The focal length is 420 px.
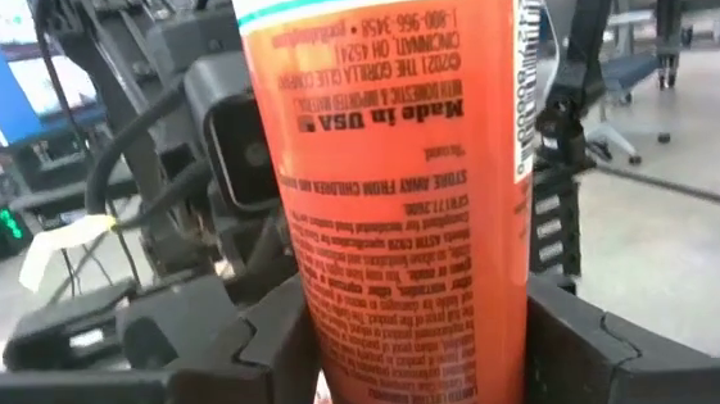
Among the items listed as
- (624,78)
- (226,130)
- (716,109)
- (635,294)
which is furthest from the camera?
(716,109)

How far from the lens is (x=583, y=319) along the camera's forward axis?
70 millimetres

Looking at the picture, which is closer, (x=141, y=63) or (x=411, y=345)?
(x=411, y=345)

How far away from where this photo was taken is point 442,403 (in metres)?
0.071

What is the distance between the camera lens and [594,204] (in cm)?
217.8

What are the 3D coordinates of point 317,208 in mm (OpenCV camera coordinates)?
(-6, 1, 63)

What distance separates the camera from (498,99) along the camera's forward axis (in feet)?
0.179

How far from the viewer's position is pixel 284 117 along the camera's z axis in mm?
61

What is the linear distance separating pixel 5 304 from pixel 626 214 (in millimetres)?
3965

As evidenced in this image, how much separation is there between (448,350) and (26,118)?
118.3cm

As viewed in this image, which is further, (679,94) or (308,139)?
(679,94)

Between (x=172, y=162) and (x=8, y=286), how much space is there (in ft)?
13.241

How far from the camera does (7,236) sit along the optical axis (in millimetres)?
3770

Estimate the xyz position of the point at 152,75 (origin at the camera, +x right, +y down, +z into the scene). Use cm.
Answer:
(-14.7, -9.0, 29.3)

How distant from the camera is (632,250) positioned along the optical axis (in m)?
1.752

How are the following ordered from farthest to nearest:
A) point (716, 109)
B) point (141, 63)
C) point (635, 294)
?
1. point (716, 109)
2. point (635, 294)
3. point (141, 63)

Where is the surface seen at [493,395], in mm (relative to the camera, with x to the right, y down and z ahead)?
(24, 35, 74)

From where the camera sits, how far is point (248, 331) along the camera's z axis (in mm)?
69

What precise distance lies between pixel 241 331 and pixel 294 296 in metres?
0.016

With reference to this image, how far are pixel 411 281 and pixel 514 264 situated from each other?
1.8 centimetres

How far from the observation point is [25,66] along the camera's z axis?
959 millimetres

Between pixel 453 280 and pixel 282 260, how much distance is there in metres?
0.102

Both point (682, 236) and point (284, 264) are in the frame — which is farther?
point (682, 236)
